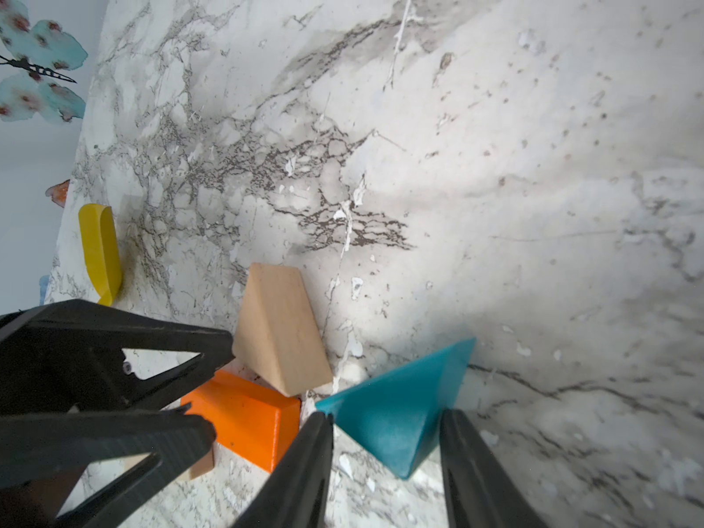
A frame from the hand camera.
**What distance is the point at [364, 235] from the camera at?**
132 millimeters

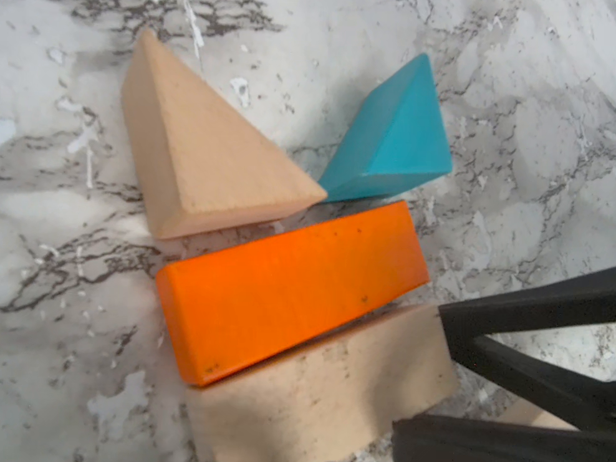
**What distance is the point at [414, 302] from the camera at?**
165 millimeters

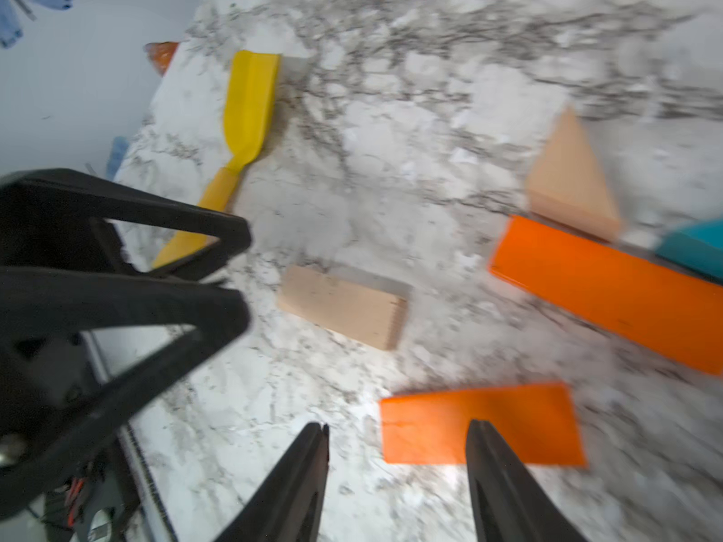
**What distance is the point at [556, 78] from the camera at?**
152 millimeters

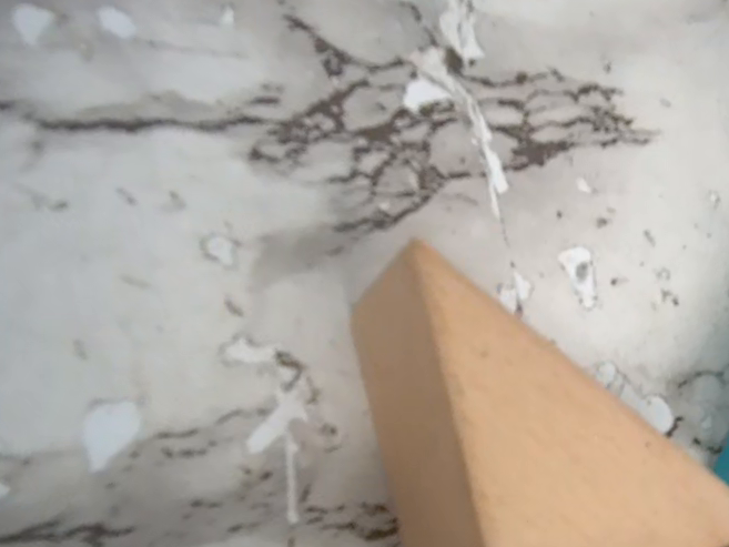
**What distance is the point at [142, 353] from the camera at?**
101 millimeters

